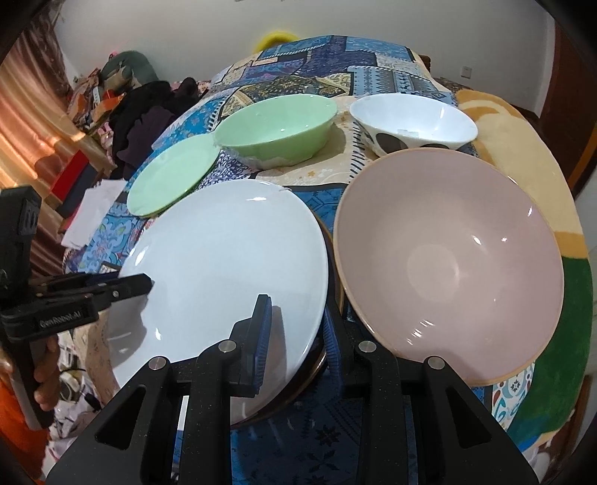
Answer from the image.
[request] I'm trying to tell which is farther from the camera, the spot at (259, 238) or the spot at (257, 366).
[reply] The spot at (259, 238).
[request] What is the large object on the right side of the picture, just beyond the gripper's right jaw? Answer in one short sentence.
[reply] It is a pink bowl.
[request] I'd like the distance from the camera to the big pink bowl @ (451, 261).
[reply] 13.6 centimeters.
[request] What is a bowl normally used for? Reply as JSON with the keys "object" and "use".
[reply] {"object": "bowl", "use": "holding or serving food"}
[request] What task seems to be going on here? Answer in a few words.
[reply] Handling dishes with grippers
